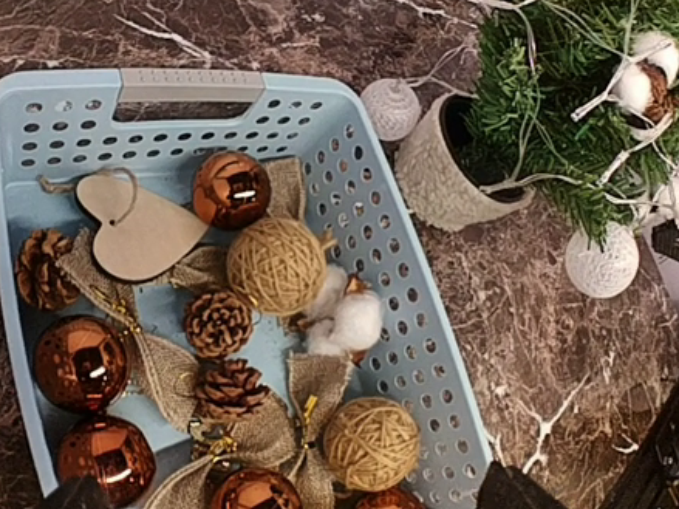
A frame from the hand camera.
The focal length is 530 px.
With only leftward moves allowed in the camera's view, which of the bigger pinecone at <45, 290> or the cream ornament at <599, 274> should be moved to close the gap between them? the cream ornament
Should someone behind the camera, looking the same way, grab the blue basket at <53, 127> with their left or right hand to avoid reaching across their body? left
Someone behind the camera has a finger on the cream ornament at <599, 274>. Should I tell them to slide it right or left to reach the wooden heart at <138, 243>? left
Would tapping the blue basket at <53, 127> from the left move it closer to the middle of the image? yes
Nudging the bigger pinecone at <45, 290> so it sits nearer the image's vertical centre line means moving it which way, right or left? right
